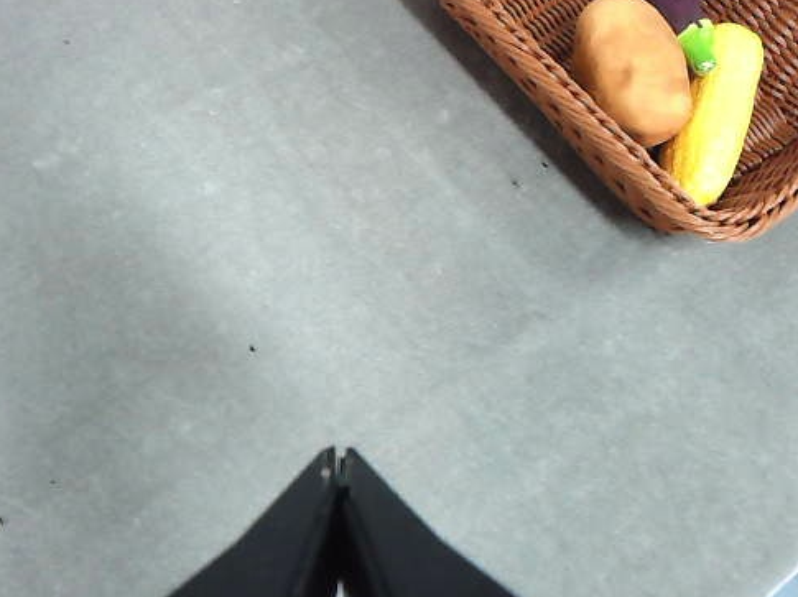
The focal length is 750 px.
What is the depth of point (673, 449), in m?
0.40
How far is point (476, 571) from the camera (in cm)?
8.8
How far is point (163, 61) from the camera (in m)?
0.48
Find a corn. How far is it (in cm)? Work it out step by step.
Position in the image: (700, 157)
Endpoints: (693, 103), (748, 127)
Apparent size = sqrt((748 - 693)^2 + (127 - 103)^2) = 60 px
Actual size: about 3.4 cm
Depth = focal length * actual size / apparent size = 750 * 3.4 / 60 = 42.5 cm
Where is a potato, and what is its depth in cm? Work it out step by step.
Position in the image: (630, 66)
Endpoints: (584, 8), (685, 123)
Apparent size = sqrt((685 - 584)^2 + (123 - 8)^2) = 153 px
Actual size: about 9.0 cm
Depth = focal length * actual size / apparent size = 750 * 9.0 / 153 = 44.1 cm
